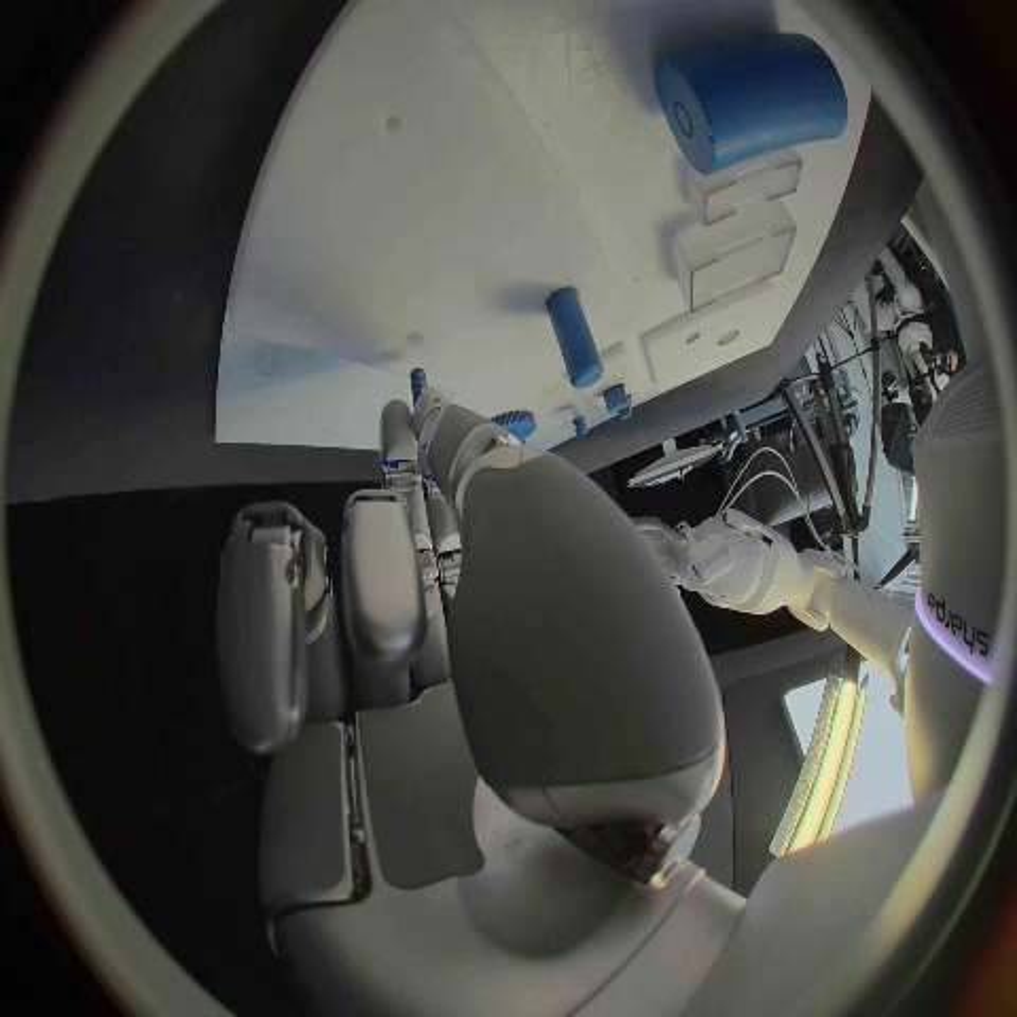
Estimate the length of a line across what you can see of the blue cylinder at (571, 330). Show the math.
Physical span ≈ 4.0 cm
Opposite edges: (559, 291), (589, 384)
Apparent span = √((589 - 559)² + (384 - 291)²) = 98 px
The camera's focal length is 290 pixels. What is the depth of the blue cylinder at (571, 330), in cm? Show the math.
Depth = focal length × physical span / apparent span = 290 × 4.0 / 98 = 11.8 cm
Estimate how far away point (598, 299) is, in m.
0.14
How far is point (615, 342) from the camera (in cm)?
19.4
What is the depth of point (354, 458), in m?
0.26
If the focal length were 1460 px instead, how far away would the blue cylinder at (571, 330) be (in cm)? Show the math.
Depth = focal length × physical span / apparent span = 1460 × 4.0 / 98 = 59.6 cm
